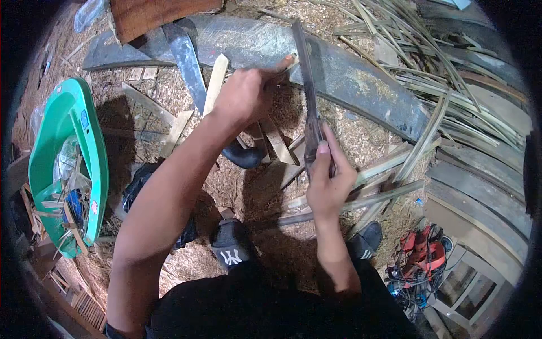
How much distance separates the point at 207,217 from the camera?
421 mm

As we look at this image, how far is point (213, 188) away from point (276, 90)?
26.3cm

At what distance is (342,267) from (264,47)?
1.407 feet

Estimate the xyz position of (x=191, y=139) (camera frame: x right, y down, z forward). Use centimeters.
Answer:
(-11.3, -4.9, 21.7)

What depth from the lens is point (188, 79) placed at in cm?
25.9

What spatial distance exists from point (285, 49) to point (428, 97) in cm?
46.6

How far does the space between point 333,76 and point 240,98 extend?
7.38 inches

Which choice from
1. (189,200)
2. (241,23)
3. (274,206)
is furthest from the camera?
(274,206)

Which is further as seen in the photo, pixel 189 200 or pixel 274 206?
pixel 274 206

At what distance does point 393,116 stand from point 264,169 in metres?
0.33

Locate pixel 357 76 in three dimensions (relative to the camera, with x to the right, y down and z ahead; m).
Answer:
(0.169, -0.199, 0.279)

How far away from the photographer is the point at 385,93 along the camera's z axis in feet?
0.96

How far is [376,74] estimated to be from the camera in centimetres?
28.0

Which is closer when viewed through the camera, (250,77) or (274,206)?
(250,77)

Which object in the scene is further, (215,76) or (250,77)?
(215,76)

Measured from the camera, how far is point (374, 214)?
439mm

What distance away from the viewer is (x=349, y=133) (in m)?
0.38

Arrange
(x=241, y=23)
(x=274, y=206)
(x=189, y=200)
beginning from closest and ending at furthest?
(x=189, y=200)
(x=241, y=23)
(x=274, y=206)

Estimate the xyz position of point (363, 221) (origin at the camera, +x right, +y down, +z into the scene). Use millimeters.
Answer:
(260, 135, 442)

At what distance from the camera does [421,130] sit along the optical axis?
326 millimetres

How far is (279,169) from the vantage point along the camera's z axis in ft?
1.28

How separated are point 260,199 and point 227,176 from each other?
97mm

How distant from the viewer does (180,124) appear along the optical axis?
1.051 feet
